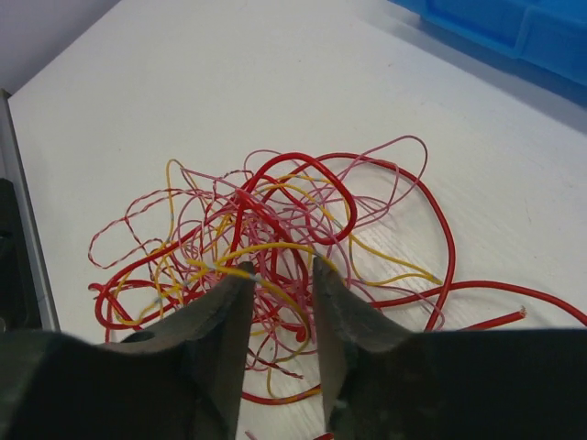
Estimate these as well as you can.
Question: Looking at this photo, what's the depth of the point at <341, 251>? No need to be exact. Spell it out.
Answer: twenty-one centimetres

Question: Say how far the point at <341, 251> is from the point at <2, 140>. No need to be exact. Spell it out.
Answer: forty-five centimetres

Question: Which one is more in the foreground, the point at <176, 176> or the point at <530, 181>?
Answer: the point at <530, 181>

Question: Work out how far the point at <565, 208> is from the point at <530, 181>. No need to be exact. Spell it out.
Answer: two centimetres

Question: Would you say the point at <2, 140> sits under 20 centimetres away from the camera? (yes/no)
Answer: no

Question: What is the direct line distance between the point at <176, 176> and the point at <287, 420>? No need to be exact. Spell it out.
Answer: twenty centimetres

Question: In this picture, how far from the camera is the point at <565, 208>? No need to be exact. Spell it out.
Answer: eighteen centimetres

Question: Report the depth value at the point at <287, 420>. No need to be exact. Spell it out.
Answer: nineteen centimetres

